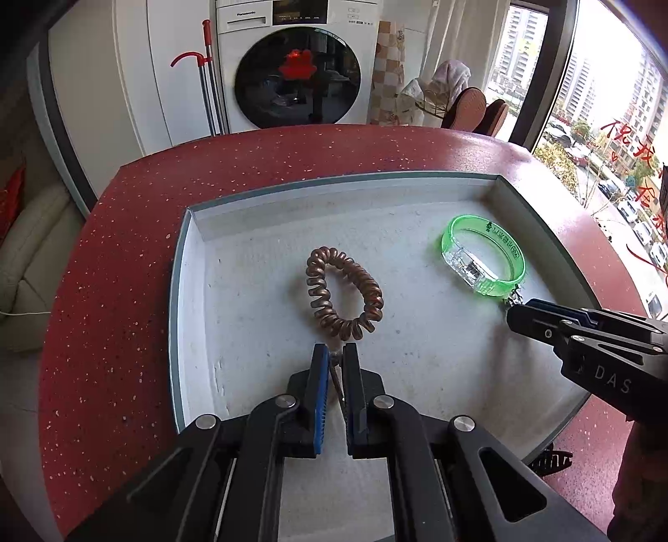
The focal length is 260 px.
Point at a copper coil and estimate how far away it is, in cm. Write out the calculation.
Pixel: (323, 257)
Edge pixels: (307, 262), (374, 329)
Size in pixels = √((374 − 307)² + (329 − 262)²) = 95 px
True size ≈ 5.4 cm
Distance from the camera = focal length × true size ÷ size in pixels = 260 × 5.4 ÷ 95 = 14.8 cm
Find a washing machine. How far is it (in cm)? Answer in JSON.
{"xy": [286, 78], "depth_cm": 72.3}
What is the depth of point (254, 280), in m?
0.162
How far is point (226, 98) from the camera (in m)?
0.732
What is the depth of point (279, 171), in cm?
24.1
